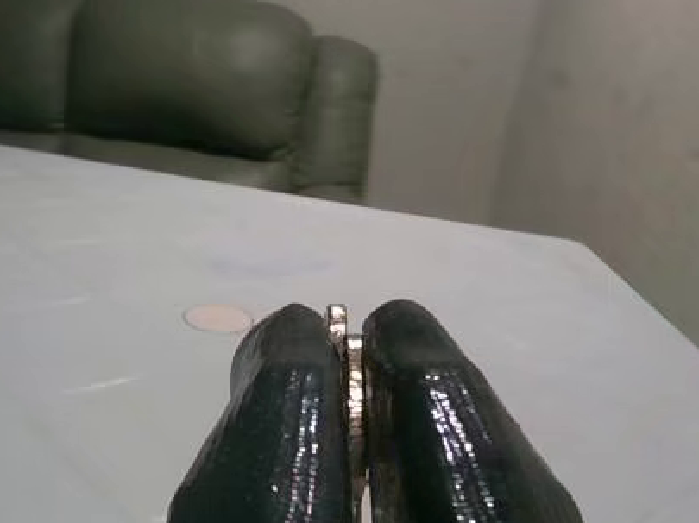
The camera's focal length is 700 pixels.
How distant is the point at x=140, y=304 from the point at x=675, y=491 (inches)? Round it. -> 13
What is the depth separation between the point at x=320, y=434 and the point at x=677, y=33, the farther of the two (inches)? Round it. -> 36
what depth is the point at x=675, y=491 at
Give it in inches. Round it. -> 14
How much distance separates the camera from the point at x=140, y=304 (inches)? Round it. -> 18
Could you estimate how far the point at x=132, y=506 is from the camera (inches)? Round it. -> 11
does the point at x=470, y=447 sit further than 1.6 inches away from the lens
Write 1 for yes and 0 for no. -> 1
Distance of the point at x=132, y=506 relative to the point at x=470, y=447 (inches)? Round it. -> 10
